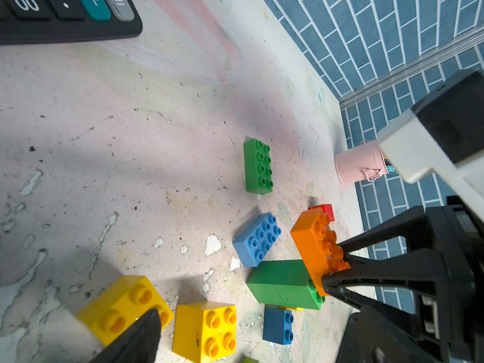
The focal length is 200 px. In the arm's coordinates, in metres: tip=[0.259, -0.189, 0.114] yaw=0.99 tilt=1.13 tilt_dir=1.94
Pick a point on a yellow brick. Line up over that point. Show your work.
Yellow brick: pixel (131, 295)
Spot straight below the gripper: (155, 298)
Offset right in the image ≈ -0.032 m
Offset up in the image ≈ 0.005 m
Image right, in the arm's axes = (cos(yaw), sin(yaw)) = (cos(0.99), sin(0.99)) = (0.549, 0.836)
Image up, in the arm's axes = (-sin(yaw), cos(yaw)) = (-0.836, 0.549)
Move = offset right · image right + offset up · image up = -0.032 · (0.549, 0.836) + 0.005 · (-0.836, 0.549) = (-0.022, -0.024) m
Goal = tip + move = (0.259, -0.189) + (-0.022, -0.024) = (0.237, -0.213) m
Length of the move = √((-0.022)² + (-0.024)²) = 0.033 m
Lined up already (within 0.02 m)? 0.033 ≥ 0.02, so no
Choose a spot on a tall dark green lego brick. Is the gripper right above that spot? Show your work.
Tall dark green lego brick: pixel (256, 150)
Spot straight below the gripper: (155, 298)
Offset right in the image ≈ 0.093 m
Offset up in the image ≈ 0.157 m
Image right, in the arm's axes = (cos(yaw), sin(yaw)) = (cos(0.99), sin(0.99)) = (0.549, 0.836)
Image up, in the arm's axes = (-sin(yaw), cos(yaw)) = (-0.836, 0.549)
Move = offset right · image right + offset up · image up = 0.093 · (0.549, 0.836) + 0.157 · (-0.836, 0.549) = (-0.080, 0.164) m
Goal = tip + move = (0.259, -0.189) + (-0.080, 0.164) = (0.179, -0.025) m
Length of the move = √((-0.080)² + 0.164²) = 0.182 m
Lined up (within 0.02 m)? 0.182 ≥ 0.02, so no
